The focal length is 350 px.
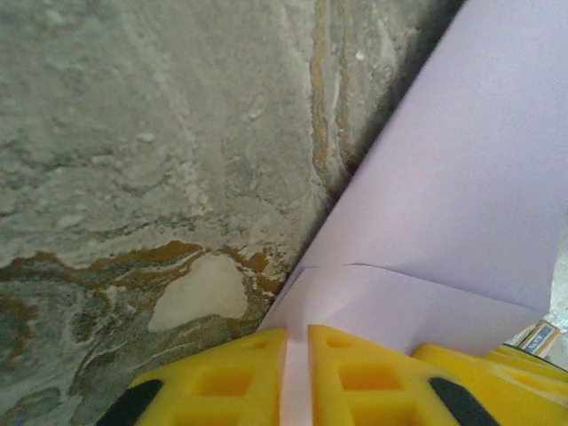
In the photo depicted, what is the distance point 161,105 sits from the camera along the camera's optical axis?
1.84 inches

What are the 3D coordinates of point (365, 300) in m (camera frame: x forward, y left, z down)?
(0.097, -0.021, 0.024)

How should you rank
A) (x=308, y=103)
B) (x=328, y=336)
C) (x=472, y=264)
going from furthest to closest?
(x=472, y=264) → (x=328, y=336) → (x=308, y=103)

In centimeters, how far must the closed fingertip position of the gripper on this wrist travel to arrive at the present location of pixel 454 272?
5.6

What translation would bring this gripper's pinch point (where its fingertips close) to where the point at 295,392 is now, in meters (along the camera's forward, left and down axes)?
(0.008, -0.001, 0.017)

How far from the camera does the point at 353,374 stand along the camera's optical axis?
0.070 m

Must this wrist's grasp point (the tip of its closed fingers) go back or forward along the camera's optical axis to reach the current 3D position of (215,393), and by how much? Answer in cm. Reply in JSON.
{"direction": "back", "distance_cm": 2.3}

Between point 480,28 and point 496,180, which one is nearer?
point 480,28

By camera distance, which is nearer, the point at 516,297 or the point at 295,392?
the point at 295,392

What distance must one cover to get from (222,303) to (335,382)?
27 mm

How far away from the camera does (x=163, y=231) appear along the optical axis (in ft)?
0.185

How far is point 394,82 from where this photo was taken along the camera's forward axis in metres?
0.070

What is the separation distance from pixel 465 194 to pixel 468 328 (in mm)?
52

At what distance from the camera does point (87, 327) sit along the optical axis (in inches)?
2.23

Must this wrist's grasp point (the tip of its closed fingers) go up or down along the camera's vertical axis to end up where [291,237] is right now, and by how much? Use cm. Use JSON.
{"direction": "up", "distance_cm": 3.0}

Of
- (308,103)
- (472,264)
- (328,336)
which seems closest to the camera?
(308,103)

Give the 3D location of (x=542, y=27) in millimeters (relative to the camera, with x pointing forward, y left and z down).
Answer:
(80, -59, -43)

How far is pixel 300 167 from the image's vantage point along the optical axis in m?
0.067

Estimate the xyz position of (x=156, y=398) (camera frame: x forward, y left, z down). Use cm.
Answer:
(5.8, 2.2, 3.1)

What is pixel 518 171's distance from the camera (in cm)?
10.1

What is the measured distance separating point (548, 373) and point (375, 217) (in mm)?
86

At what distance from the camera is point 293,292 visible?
84 millimetres

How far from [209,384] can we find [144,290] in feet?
0.084

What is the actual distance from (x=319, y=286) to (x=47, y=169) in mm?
62

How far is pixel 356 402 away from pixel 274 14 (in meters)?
0.062

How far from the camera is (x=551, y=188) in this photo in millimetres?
111
